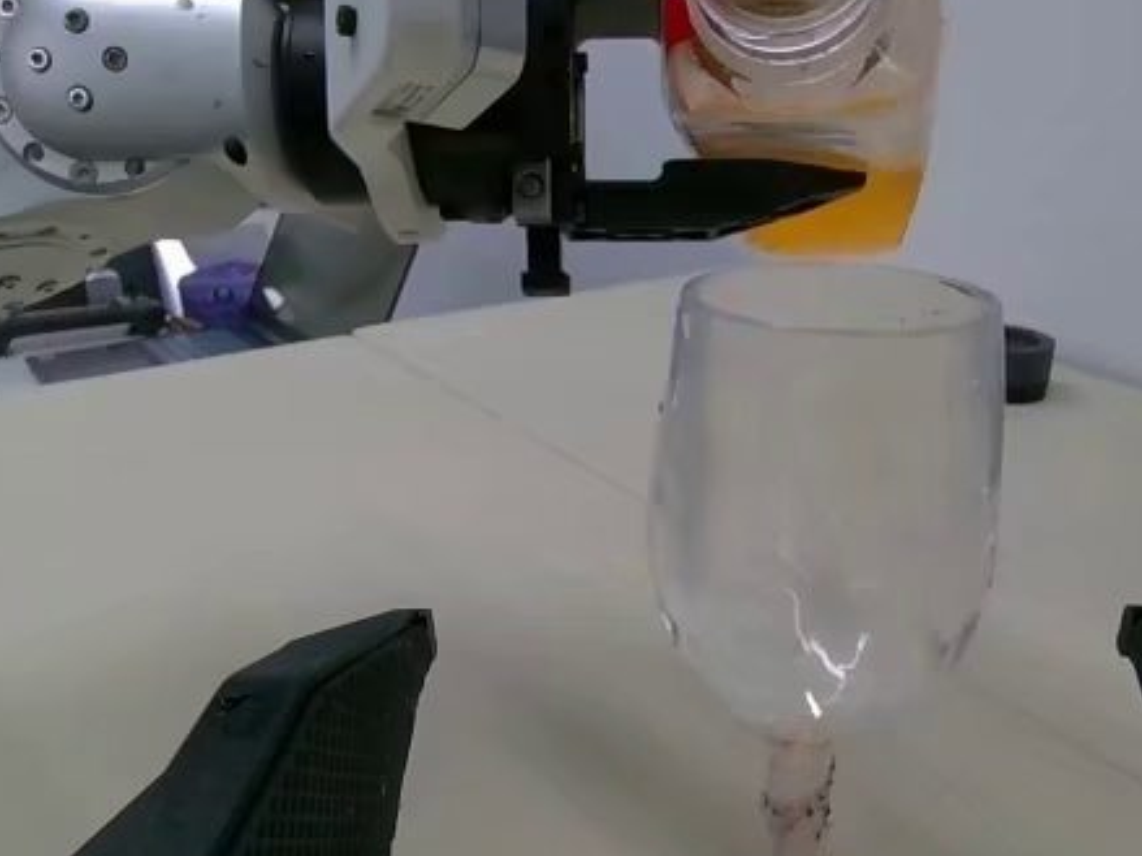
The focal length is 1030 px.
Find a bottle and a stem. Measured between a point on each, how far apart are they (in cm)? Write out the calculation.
Bottle: at (802, 32), depth ≈ 20.4 cm
Stem: at (802, 766), depth ≈ 21.1 cm
Gap in the image plane ≈ 14.8 cm
Depth gap = 21.1 - 20.4 = 0.7 cm
Distance = sqrt(gap in the image plane^2 + depth gap^2) = sqrt(14.8^2 + 0.7^2) = 14.8 cm
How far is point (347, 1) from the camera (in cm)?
19.1
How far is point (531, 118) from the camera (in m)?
0.230
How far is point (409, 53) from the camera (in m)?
0.182
